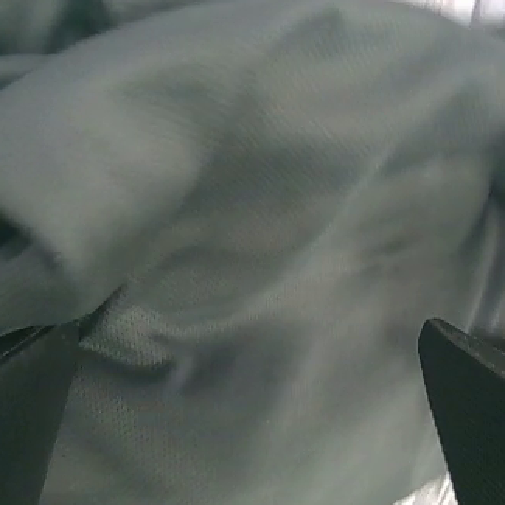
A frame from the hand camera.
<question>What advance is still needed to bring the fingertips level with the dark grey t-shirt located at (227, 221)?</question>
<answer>Roughly 2.5 cm</answer>
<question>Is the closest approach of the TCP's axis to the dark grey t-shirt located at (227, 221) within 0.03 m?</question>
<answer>Yes</answer>
